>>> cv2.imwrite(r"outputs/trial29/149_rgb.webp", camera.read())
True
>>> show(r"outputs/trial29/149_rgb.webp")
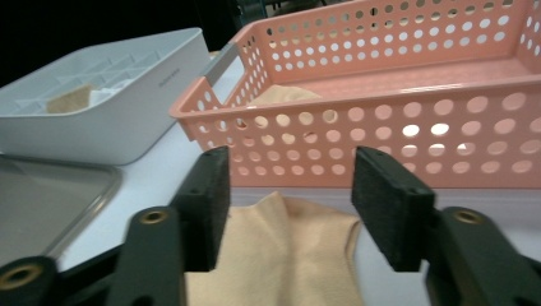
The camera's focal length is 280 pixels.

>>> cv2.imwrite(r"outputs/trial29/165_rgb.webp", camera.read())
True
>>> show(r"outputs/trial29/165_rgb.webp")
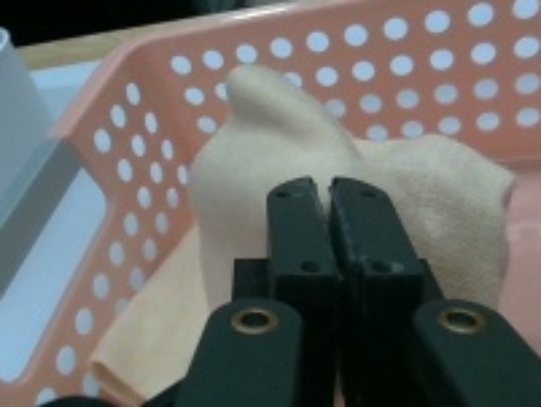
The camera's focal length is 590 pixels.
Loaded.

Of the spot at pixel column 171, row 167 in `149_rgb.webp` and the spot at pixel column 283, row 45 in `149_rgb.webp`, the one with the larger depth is the spot at pixel column 283, row 45 in `149_rgb.webp`.
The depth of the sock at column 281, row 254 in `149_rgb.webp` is 0.182 metres.
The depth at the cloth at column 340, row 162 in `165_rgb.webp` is 0.105 metres.
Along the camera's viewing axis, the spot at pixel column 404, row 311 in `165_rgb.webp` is 0.075 metres out.
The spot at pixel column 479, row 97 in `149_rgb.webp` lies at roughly 0.137 metres from the camera.
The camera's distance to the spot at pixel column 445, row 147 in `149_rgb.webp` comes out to 0.162 metres.
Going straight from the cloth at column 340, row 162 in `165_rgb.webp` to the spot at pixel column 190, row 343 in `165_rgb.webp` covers 0.127 metres.
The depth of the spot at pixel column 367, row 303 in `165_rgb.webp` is 0.075 metres.
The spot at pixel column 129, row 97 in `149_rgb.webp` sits 0.296 metres from the camera.
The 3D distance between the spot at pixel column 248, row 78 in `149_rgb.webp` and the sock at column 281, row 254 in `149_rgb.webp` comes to 0.202 metres.
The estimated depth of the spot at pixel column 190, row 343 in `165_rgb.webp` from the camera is 0.210 metres.
